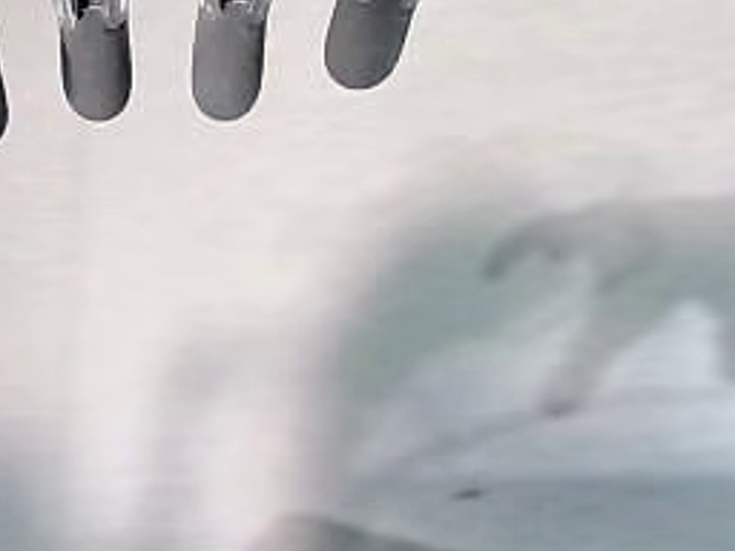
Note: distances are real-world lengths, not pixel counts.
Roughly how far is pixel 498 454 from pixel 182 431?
0.221m

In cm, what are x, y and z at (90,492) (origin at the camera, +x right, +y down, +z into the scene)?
(-21.2, 16.8, 67.1)

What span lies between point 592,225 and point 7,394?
46.7 centimetres

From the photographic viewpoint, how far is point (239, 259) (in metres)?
0.644

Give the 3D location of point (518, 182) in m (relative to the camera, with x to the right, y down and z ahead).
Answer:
(0.086, -0.056, 0.582)

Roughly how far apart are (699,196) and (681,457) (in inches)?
5.53

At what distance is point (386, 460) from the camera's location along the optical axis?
0.592m

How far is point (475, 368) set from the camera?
57.9cm

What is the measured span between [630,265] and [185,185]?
304 millimetres

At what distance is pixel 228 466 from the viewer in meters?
0.629

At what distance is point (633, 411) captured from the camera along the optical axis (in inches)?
21.53

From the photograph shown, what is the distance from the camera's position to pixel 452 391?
583mm

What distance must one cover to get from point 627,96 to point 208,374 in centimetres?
31.5

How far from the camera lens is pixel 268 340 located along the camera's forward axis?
24.72 inches

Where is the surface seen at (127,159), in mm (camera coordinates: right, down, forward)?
(-185, -93, 689)

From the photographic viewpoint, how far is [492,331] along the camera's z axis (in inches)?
22.73

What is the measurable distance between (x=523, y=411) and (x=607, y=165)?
148 mm

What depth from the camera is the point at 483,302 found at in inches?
22.91
